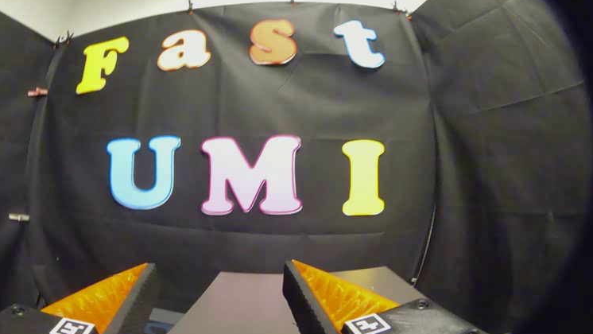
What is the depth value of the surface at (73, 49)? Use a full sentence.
The camera is separated from the surface at (73, 49) by 34.5 inches.

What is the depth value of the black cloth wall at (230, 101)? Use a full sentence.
The camera is separated from the black cloth wall at (230, 101) by 35.9 inches.

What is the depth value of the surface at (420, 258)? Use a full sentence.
The camera is separated from the surface at (420, 258) by 35.3 inches.

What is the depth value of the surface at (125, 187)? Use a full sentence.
The camera is separated from the surface at (125, 187) by 32.7 inches.

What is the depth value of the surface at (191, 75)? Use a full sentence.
The camera is separated from the surface at (191, 75) by 36.0 inches.

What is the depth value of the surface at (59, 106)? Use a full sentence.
The camera is separated from the surface at (59, 106) by 32.6 inches.

